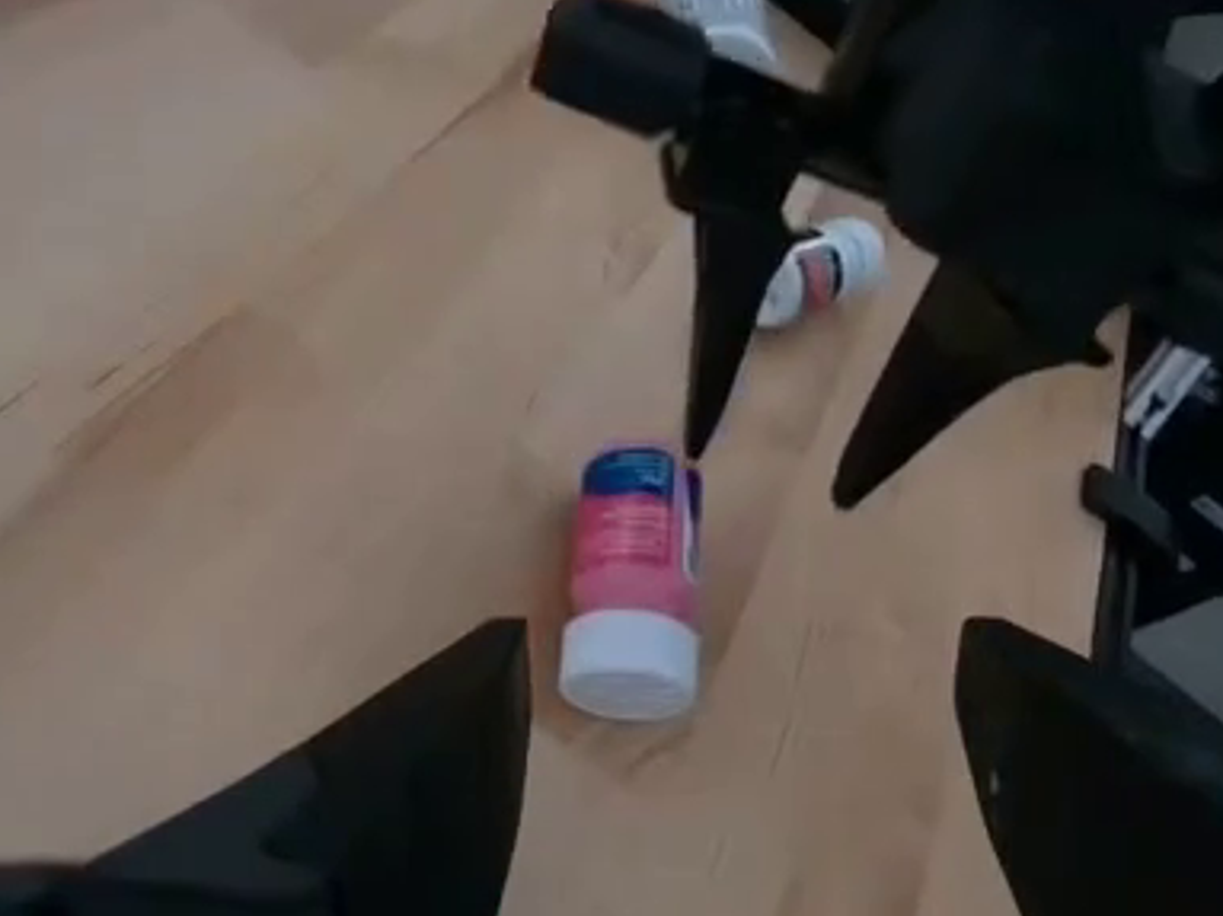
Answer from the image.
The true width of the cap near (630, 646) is 37 mm.
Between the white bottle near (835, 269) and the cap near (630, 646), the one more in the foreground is the cap.
